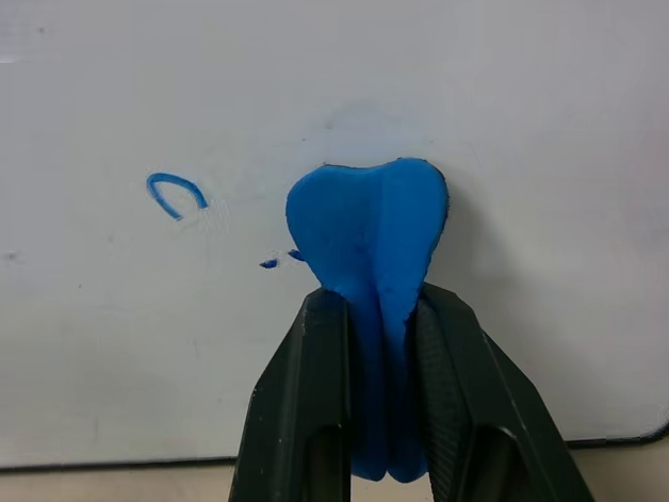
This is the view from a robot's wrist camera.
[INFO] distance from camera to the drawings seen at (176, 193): 10.5cm
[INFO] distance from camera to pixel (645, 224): 10.3cm
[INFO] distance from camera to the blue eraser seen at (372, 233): 8.9cm
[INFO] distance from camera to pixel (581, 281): 11.0cm
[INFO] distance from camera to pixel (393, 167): 8.9cm
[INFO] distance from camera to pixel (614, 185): 9.9cm
